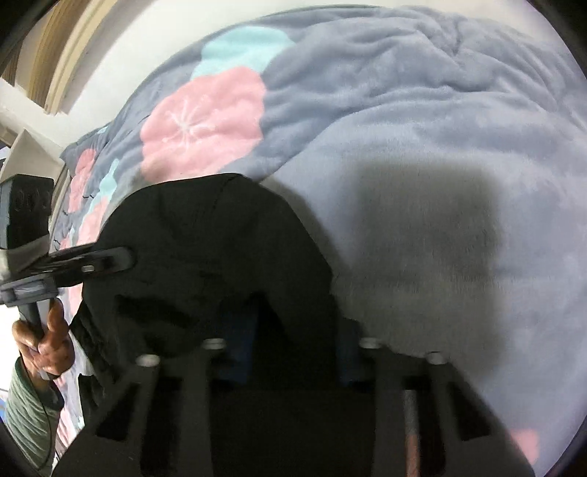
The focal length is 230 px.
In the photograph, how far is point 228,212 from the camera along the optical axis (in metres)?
0.138

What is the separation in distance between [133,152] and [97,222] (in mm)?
144

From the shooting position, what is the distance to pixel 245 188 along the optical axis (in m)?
0.142

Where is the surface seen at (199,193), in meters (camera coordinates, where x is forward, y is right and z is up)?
(0.142, -0.063, 0.035)

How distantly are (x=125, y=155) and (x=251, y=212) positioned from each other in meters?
0.331

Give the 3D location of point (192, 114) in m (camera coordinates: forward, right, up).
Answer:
(0.217, -0.119, 0.157)

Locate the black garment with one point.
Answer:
(206, 250)

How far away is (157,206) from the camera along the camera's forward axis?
14.9 centimetres

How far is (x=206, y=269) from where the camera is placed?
14.8cm

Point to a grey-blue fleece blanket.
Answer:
(422, 128)

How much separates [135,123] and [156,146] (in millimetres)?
146

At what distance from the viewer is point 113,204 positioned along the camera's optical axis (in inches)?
10.58

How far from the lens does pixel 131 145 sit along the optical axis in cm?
28.3

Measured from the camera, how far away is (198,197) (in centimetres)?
14.1

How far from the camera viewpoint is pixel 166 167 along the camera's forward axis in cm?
22.2

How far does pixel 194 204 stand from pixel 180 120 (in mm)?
169

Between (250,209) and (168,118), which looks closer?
(250,209)

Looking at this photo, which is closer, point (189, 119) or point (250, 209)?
point (250, 209)
